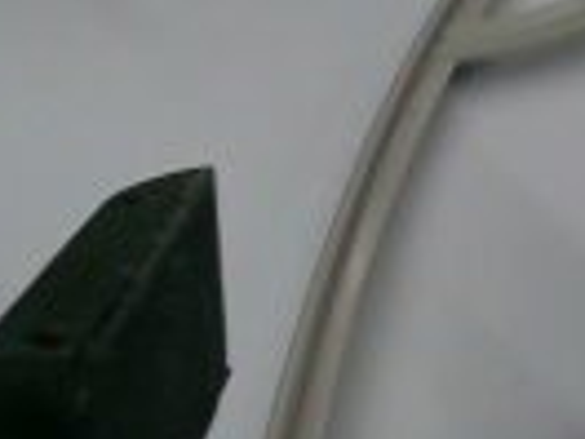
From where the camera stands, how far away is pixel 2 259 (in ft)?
0.68

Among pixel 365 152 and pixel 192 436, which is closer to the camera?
pixel 192 436

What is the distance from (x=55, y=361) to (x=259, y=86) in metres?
0.15

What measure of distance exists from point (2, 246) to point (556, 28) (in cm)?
12.4

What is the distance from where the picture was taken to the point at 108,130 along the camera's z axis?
21.7 cm

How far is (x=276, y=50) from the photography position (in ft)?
0.71

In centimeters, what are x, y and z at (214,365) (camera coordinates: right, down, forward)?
(-0.7, 1.5, 10.1)

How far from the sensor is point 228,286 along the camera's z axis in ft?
0.63

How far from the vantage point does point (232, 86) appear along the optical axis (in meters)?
0.21

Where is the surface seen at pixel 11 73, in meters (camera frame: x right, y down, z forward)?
(-0.064, -0.034, 0.231)

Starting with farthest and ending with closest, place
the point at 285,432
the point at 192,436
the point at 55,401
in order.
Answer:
the point at 285,432 → the point at 192,436 → the point at 55,401

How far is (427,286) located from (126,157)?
0.07 m

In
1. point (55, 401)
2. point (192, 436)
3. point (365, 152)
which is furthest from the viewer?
point (365, 152)

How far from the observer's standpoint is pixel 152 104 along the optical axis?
0.22m

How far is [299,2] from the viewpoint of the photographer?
0.22 metres

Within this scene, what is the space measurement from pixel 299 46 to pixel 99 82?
0.150 feet

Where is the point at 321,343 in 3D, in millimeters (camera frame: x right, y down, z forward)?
(6, 23, 180)

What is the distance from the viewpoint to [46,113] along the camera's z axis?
0.732 feet

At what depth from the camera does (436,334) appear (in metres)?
0.18

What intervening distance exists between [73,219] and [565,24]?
11.2 centimetres

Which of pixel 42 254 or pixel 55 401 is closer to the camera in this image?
pixel 55 401

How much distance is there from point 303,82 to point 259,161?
0.071 feet
